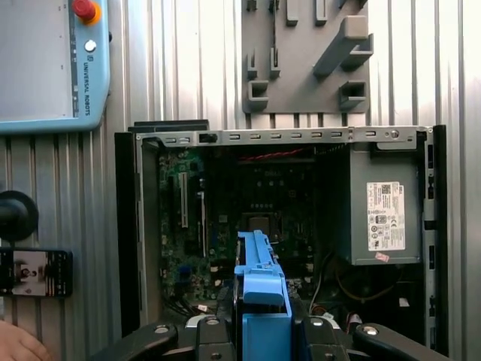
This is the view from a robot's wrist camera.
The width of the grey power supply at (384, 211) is 10.6 centimetres.
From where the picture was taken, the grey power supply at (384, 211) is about 33.4 centimetres away.
